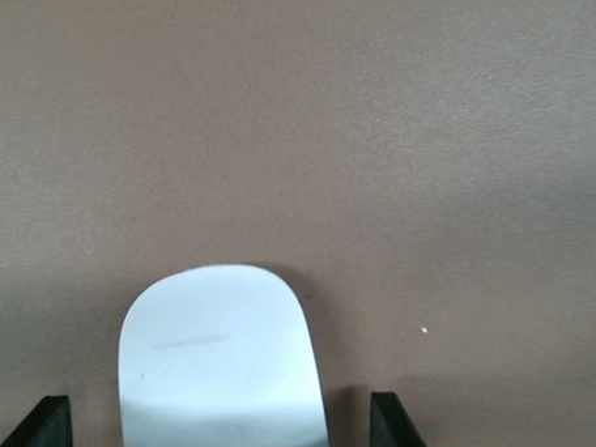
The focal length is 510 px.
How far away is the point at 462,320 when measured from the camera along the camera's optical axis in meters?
0.158

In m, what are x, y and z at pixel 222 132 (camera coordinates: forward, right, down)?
(0.155, -0.023, -0.028)

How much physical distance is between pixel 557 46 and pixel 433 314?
89 millimetres

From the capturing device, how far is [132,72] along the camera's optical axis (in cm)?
15.4

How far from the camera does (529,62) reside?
157mm

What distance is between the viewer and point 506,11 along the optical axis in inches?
6.16

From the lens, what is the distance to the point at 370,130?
156 mm

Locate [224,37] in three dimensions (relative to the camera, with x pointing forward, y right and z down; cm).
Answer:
(15.4, -2.3, -5.8)

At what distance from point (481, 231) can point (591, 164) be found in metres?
0.038

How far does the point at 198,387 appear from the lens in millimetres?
145

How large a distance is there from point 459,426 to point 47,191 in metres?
0.147

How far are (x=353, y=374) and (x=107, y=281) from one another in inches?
3.21

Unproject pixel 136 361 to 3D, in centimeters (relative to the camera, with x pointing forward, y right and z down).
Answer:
(14.5, -4.7, 4.0)

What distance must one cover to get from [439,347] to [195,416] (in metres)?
0.076

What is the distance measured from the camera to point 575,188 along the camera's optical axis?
15.8 cm

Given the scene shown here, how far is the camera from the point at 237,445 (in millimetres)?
145

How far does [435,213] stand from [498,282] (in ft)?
0.092

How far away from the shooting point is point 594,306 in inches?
6.27
